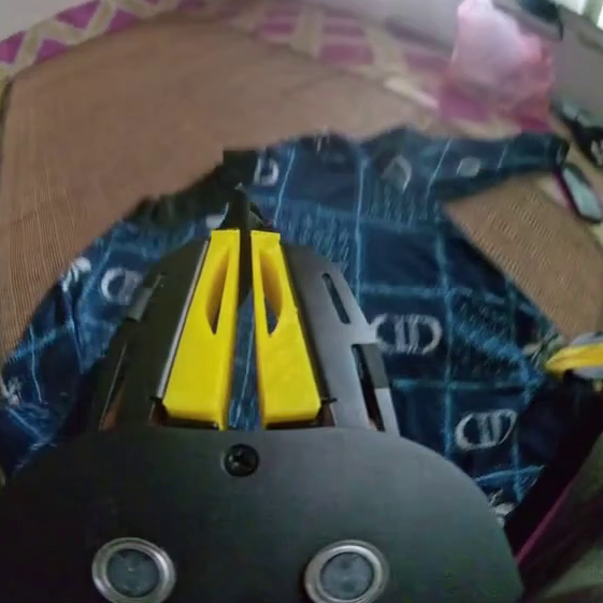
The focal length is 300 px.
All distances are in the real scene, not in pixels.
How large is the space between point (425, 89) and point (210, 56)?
77.1 cm

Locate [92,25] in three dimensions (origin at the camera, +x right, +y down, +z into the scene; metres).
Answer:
(-1.170, -1.527, 0.952)

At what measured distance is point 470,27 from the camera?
2.086ft

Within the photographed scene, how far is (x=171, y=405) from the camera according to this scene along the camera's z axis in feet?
0.214

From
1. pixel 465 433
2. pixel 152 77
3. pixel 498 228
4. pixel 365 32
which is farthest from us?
pixel 365 32

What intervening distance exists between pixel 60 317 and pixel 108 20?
1883mm

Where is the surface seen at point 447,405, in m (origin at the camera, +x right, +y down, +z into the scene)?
(0.202, 0.151, 0.397)

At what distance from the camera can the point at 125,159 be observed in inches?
22.04

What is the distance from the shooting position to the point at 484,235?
0.520m

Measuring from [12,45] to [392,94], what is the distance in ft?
6.515

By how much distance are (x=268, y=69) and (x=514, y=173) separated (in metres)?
0.782

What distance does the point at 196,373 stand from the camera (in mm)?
72

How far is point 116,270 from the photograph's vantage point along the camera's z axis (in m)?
0.428

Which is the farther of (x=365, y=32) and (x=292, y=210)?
(x=365, y=32)

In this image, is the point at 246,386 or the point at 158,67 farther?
the point at 158,67

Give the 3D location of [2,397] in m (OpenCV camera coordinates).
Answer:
(-0.425, 0.178, 0.306)

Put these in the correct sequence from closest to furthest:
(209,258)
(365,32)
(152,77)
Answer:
1. (209,258)
2. (152,77)
3. (365,32)

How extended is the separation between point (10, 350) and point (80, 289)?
0.566 ft

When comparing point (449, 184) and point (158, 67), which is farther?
point (158, 67)

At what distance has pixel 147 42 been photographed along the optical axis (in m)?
0.901

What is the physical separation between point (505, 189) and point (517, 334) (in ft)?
1.146

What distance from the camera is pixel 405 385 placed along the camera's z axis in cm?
40.0

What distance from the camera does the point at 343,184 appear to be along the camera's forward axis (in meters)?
0.529
